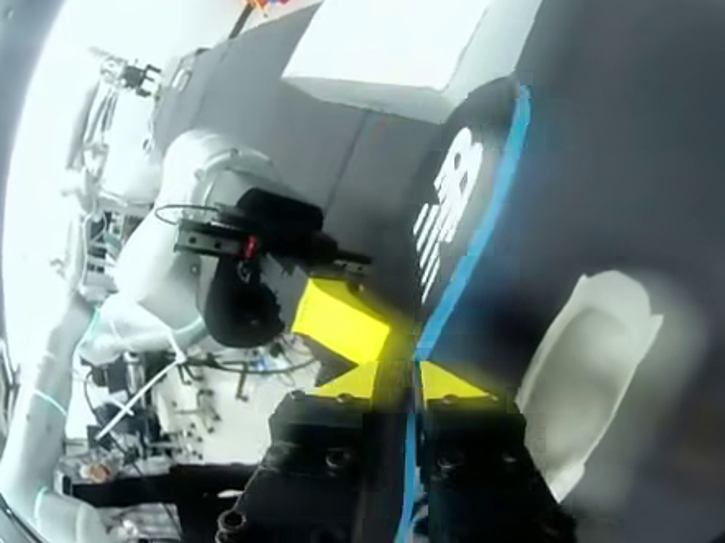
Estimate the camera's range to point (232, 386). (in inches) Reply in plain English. The estimated depth of point (232, 386) from the camera is 94.1in.
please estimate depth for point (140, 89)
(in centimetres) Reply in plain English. Point (140, 89) is at a depth of 110.5cm.
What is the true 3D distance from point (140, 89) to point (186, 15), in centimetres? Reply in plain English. Measured in 3D, the distance from point (140, 89) to point (186, 15) is 322.1cm.
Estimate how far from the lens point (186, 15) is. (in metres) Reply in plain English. From where the picture was taken, point (186, 15) is about 2.974m away.
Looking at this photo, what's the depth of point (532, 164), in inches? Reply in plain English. In camera coordinates, point (532, 164) has a depth of 12.6in.
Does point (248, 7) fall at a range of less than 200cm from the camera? No.
